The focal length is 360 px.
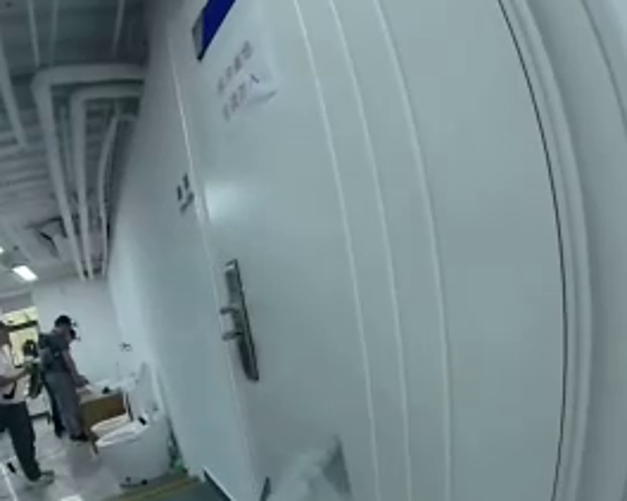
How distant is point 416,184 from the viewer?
50.2 centimetres

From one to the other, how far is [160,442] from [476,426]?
2.915 metres

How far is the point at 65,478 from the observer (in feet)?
7.656

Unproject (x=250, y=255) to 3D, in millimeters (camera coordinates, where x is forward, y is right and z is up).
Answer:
(910, -156, -9)

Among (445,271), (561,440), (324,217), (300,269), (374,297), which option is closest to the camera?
(561,440)

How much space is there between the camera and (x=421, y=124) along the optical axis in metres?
0.488

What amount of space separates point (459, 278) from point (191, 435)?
2.066m

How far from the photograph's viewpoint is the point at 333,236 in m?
0.646

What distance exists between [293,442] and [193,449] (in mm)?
1578

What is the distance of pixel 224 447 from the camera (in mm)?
1377

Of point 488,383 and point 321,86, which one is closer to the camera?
point 488,383

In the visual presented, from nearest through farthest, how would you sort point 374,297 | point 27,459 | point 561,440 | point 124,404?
point 561,440 < point 374,297 < point 27,459 < point 124,404

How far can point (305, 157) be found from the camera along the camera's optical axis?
0.692 m

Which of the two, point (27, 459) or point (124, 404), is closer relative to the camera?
point (27, 459)

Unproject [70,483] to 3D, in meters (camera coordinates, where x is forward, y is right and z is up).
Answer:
(2.232, -2.158, -1.910)

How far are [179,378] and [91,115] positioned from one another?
163.8cm

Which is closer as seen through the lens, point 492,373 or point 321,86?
point 492,373

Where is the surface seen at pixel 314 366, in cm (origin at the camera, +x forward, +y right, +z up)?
(71.9, 0.6, -23.7)

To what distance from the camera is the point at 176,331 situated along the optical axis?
5.803 ft

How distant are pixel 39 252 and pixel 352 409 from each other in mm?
3942

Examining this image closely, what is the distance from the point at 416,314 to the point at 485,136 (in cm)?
24.4

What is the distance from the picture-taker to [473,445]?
42.3 centimetres

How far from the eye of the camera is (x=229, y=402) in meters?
1.236
